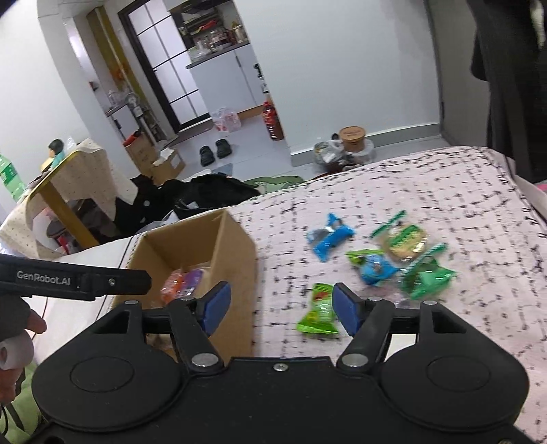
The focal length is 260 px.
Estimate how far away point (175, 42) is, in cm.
218.2
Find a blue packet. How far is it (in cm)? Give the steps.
Location: (330, 236)
Opposite edges: (313, 251), (343, 222)
Apparent span = sqrt((343 - 313)^2 + (251 - 222)^2) = 42 px
Actual span: about 5.6 cm
Depth = focal length * actual span / apparent span = 260 * 5.6 / 42 = 34.7 cm
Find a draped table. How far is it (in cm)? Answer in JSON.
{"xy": [68, 184], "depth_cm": 96.8}
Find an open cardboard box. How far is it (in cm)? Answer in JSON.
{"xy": [236, 260], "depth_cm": 28.9}
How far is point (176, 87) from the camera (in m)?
2.586
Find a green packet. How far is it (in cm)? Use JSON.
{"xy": [320, 311], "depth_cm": 24.6}
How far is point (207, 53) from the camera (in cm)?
198.0
